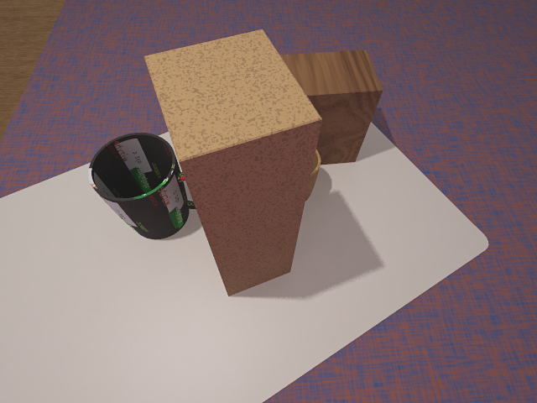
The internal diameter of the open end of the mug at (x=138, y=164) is 83 mm.
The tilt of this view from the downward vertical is 31 deg.
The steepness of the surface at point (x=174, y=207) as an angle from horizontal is 86 deg.
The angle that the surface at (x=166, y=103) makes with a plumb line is 89 deg.
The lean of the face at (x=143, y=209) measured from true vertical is 2 deg.
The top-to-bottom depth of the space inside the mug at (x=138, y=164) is 104 mm.
